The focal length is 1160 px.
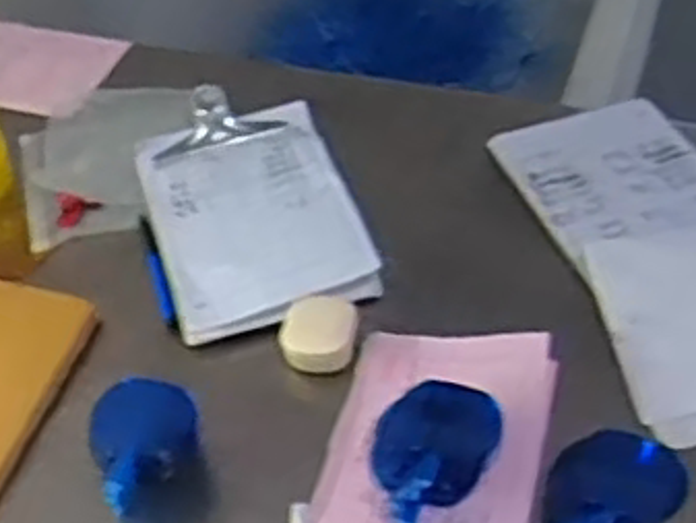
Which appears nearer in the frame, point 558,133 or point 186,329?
point 186,329

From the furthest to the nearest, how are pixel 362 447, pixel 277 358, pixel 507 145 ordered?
1. pixel 507 145
2. pixel 277 358
3. pixel 362 447

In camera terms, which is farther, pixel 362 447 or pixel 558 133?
pixel 558 133

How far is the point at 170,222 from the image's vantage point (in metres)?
0.90

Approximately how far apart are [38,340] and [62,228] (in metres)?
0.14

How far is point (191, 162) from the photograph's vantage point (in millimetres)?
936

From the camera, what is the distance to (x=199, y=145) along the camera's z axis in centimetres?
94.6

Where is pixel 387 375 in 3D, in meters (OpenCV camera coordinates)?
(0.027, 0.077, 0.798)

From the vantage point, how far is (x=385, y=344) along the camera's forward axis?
0.82 metres

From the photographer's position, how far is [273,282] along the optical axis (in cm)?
83.7

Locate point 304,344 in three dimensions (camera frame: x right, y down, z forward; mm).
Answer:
(-30, 56, 792)

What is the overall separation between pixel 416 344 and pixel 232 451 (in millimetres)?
149

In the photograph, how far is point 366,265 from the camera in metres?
0.84

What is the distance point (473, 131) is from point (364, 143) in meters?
0.11

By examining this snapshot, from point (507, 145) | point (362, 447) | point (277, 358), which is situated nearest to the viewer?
point (362, 447)

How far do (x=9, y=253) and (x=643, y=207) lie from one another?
496mm

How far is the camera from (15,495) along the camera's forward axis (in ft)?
2.53

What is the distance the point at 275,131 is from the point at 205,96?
6.7 centimetres

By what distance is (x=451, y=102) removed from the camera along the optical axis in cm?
109.7

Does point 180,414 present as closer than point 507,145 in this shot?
Yes

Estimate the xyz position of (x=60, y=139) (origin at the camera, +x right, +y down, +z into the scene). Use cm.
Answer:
(-25.0, -10.6, 99.5)

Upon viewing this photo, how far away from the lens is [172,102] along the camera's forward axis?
987mm

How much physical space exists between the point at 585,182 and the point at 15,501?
1.609 ft
